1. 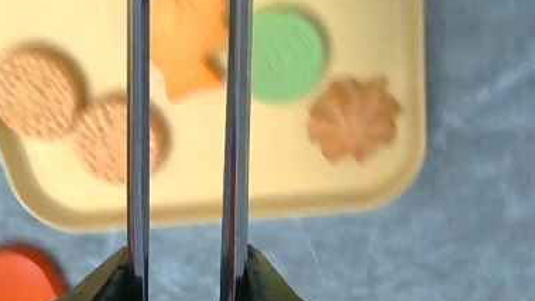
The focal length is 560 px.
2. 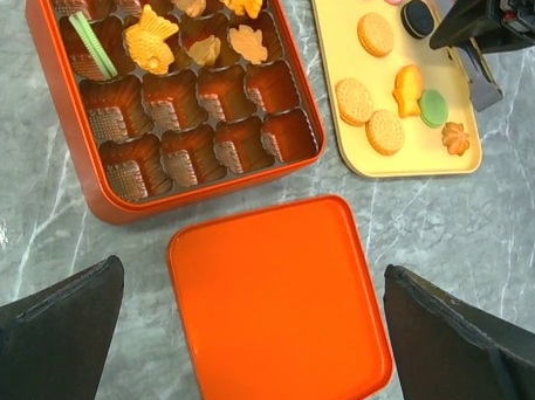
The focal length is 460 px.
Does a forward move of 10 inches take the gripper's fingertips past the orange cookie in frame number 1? yes
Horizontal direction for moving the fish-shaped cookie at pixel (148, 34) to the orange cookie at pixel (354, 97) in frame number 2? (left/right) right
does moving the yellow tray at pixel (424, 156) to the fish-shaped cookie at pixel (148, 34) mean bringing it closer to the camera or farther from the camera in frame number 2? closer
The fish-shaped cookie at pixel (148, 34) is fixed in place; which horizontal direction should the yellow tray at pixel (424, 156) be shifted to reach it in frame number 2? left
